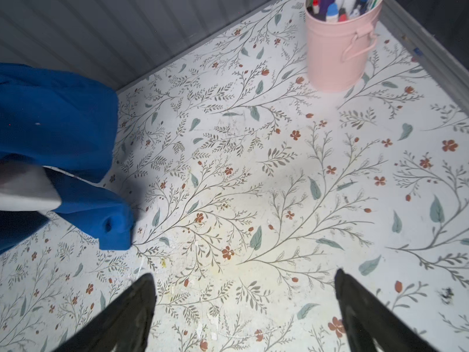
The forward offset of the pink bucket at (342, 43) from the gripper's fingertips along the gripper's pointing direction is 23.7 centimeters.
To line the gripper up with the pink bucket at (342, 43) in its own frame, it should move 11.8 centimeters right and 11.4 centimeters up.
